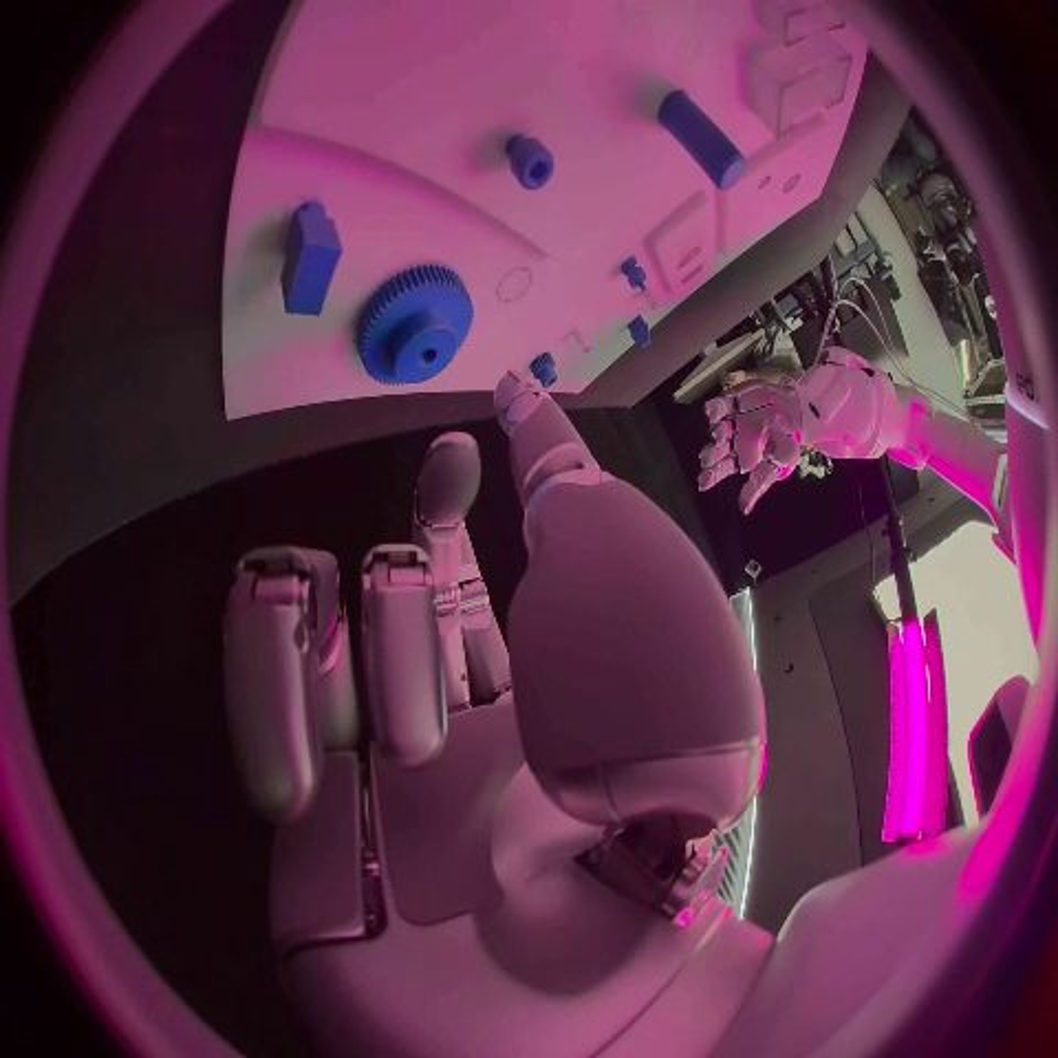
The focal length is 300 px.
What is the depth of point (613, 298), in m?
0.221
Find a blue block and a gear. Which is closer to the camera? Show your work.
Blue block: pixel (311, 252), depth ≈ 5.6 cm
Gear: pixel (415, 325), depth ≈ 11.7 cm
Depths: 5.6 < 11.7
Closer to the camera: blue block
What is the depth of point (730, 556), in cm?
234.4
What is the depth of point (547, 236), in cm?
12.0
